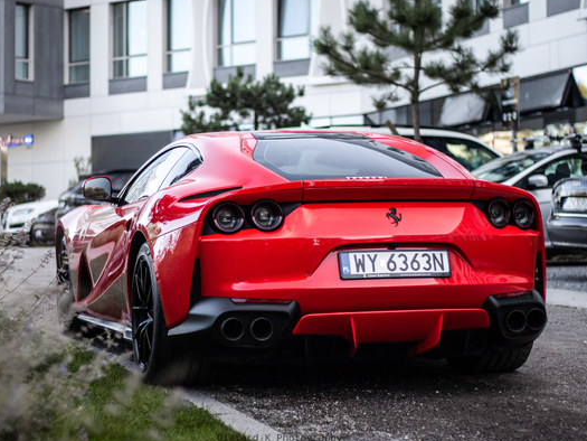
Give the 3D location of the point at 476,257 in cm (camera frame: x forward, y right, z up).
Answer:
(415, 87, -18)

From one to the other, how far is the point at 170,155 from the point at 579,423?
2.78m

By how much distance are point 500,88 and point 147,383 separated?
1507 centimetres

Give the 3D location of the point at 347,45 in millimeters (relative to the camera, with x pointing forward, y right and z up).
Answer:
(17149, 1059, 3455)

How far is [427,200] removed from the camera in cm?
415

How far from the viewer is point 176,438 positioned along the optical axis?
10.6 ft

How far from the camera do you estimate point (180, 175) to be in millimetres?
4684

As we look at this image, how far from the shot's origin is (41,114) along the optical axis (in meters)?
35.2

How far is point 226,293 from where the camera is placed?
12.7ft

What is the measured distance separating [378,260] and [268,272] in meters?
0.51

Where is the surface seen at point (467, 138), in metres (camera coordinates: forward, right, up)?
(14.54, 2.91, 1.37)

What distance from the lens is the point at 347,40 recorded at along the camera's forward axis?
674 inches

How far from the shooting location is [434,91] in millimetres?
27294

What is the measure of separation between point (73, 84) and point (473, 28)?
22707 millimetres

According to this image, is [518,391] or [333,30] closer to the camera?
[518,391]

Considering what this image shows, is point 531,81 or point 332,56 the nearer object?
point 332,56

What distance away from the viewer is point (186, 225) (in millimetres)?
3981

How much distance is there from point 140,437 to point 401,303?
4.62 ft

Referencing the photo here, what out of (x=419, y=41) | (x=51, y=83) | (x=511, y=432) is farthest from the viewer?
(x=51, y=83)

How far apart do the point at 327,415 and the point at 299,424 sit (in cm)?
21

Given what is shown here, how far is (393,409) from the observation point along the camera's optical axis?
398 centimetres

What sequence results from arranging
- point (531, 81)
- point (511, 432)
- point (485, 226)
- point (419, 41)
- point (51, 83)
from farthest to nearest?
point (51, 83) → point (531, 81) → point (419, 41) → point (485, 226) → point (511, 432)
